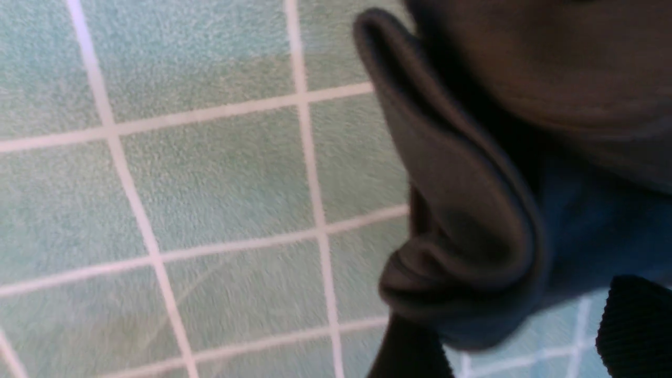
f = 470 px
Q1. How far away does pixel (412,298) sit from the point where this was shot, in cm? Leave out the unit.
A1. 10.6

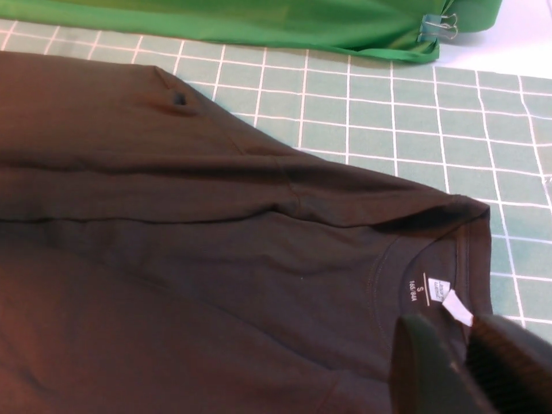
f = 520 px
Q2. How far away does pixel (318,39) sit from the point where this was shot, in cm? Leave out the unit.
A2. 60.4

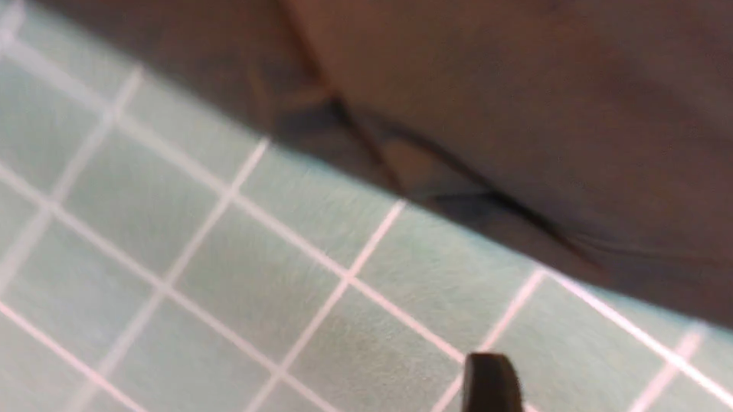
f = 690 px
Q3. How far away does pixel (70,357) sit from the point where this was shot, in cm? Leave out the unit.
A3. 23.5

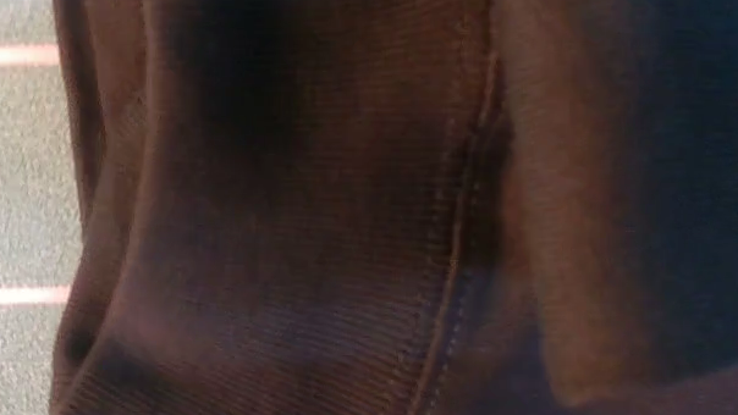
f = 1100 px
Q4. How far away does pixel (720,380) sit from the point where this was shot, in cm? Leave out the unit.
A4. 17.6

